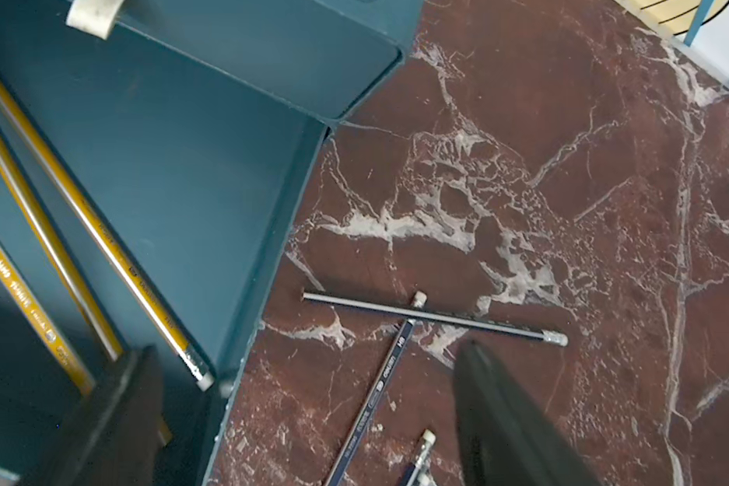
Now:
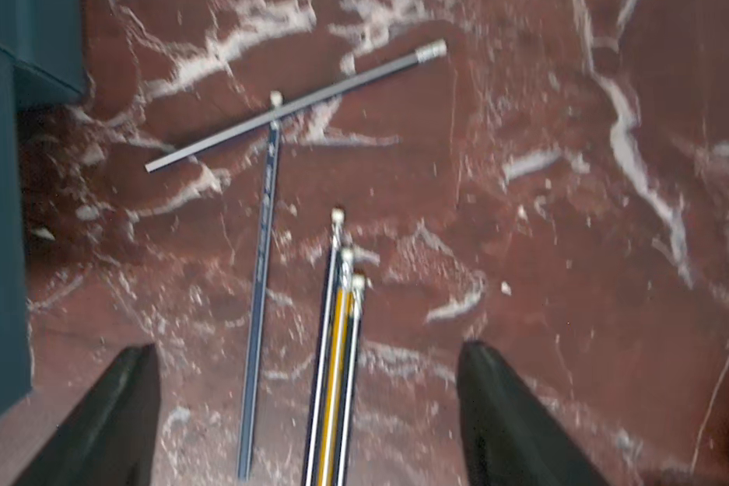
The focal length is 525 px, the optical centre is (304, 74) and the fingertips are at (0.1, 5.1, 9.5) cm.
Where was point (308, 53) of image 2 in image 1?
[457, 273]
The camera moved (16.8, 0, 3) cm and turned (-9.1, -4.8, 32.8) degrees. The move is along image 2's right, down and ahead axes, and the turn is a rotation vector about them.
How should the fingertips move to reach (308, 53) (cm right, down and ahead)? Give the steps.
Match in image 1: (457, 273)
Lens distortion: small
Corrected for the turn = (457, 273) rotated by (9.1, 4.8, -32.8) degrees = (560, 67)
Disparity in x = 560 - 308 = 252 px
Pixels from centre = 560 - 304 = 256 px
Depth = (focal length * move right - pixels from centre * move ahead) / disparity = (525 * 16.8 - 256 * 3) / 252 = (8820 - 768) / 252 = 8052 / 252 = 32.0 cm
Right of the camera = (x - centre x) * depth / focal length = (308 - 304) * 32.0 / 525 = 0.2 cm
Down from the camera = (y - centre y) * depth / focal length = (53 - 74) * 32.0 / 525 = -1.3 cm
Offset = (right, down, depth) - fingertips = (0.2, -1.3, 32.0) - (0.1, 5.1, 9.5) = (0.1, -6.4, 22.5) cm
Between the fingers? no
